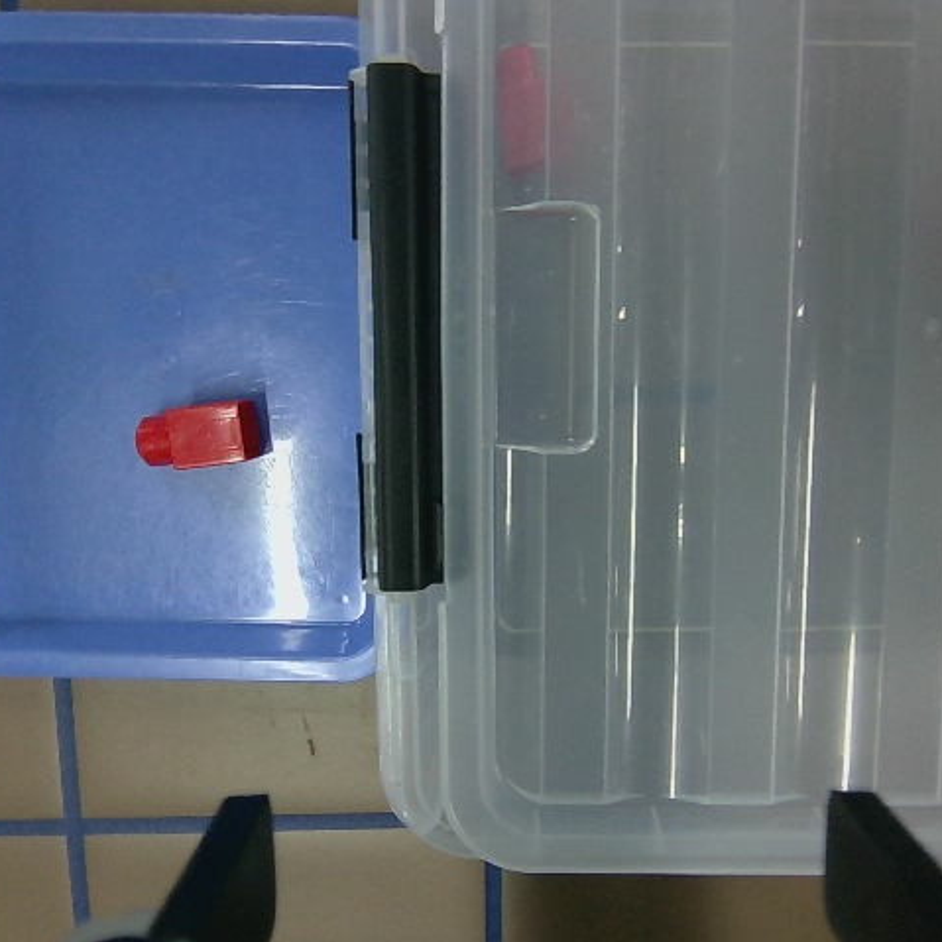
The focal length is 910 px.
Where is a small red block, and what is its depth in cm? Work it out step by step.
Position in the image: (211, 433)
Edge pixels: (136, 445), (259, 427)
Size in the image = √((259 - 136)² + (445 - 427)²) = 124 px
Actual size ≈ 6.1 cm
Depth = focal length × actual size / size in the image = 910 × 6.1 / 124 = 44.8 cm
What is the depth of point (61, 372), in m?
0.486
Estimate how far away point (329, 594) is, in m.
0.499
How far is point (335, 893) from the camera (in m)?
0.520
